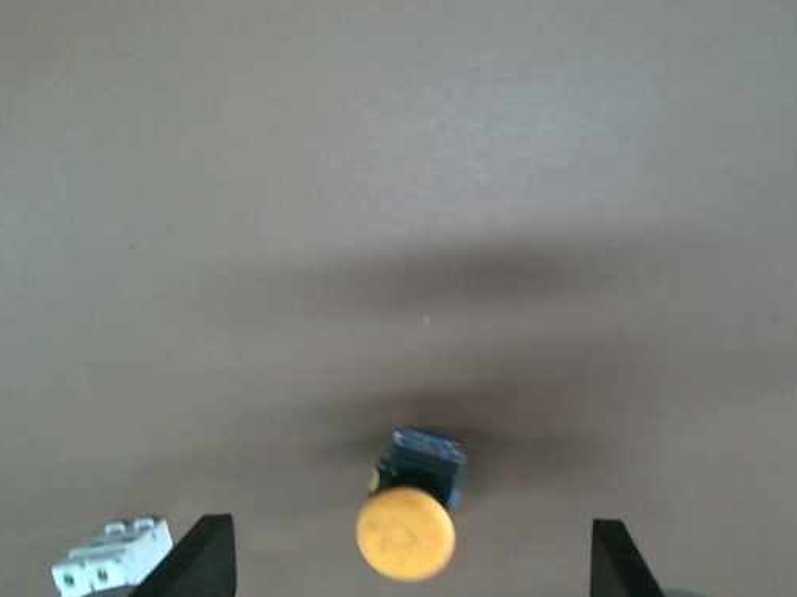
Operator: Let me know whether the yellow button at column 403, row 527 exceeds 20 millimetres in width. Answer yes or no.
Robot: Yes
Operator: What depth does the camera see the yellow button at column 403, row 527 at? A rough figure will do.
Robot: The depth is 24 centimetres.
